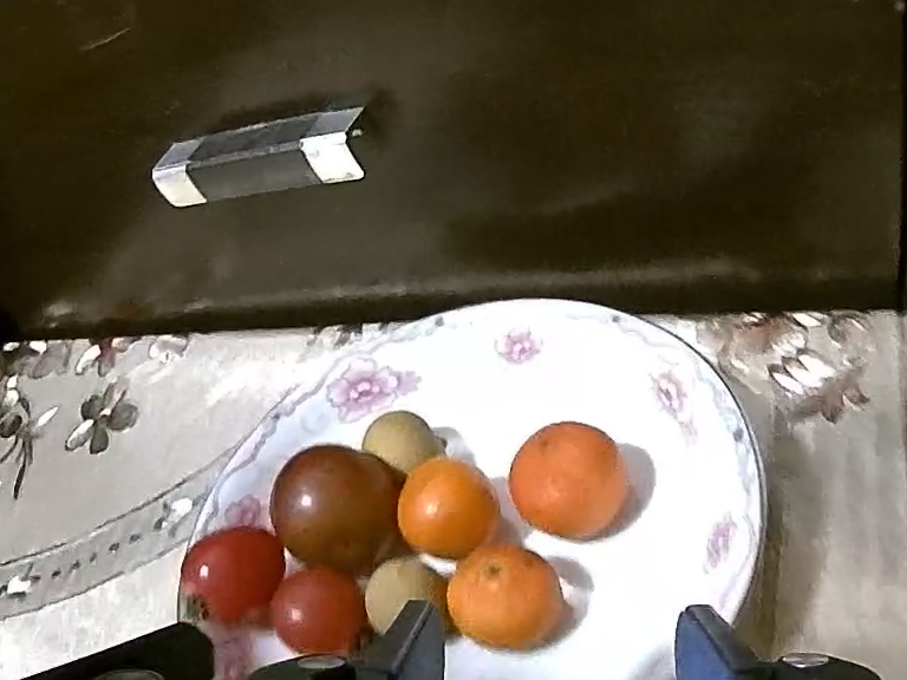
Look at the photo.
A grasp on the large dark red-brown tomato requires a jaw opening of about 4.1 cm.
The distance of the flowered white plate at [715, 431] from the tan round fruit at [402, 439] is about 10.0 cm.
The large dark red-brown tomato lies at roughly 25.0 cm from the camera.
